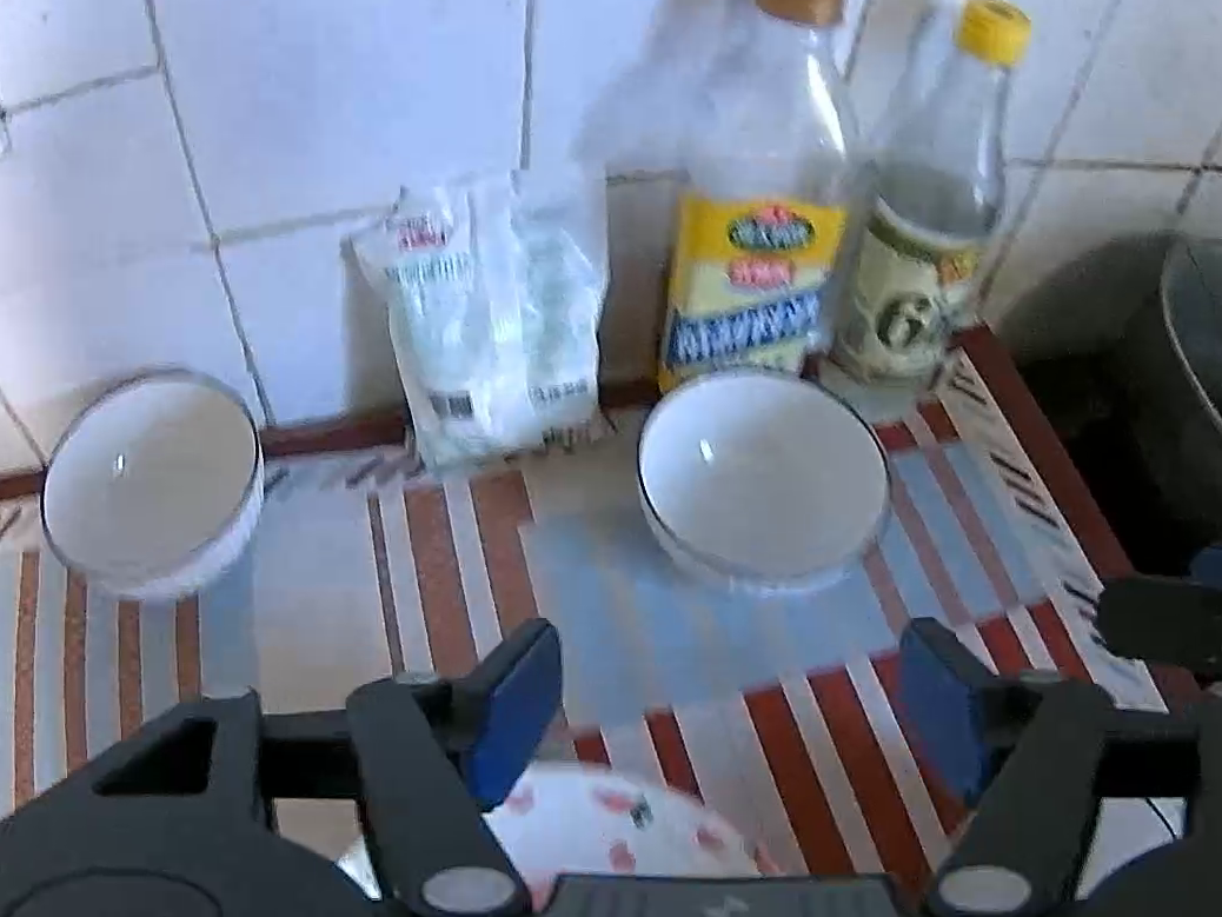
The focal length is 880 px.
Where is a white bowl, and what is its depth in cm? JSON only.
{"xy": [762, 477], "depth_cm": 43.7}
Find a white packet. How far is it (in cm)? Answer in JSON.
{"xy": [495, 318], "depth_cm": 39.9}
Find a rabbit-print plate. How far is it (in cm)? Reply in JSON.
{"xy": [618, 824], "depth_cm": 31.1}
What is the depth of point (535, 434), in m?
0.431
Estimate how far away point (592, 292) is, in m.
0.415
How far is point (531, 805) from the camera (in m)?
0.307
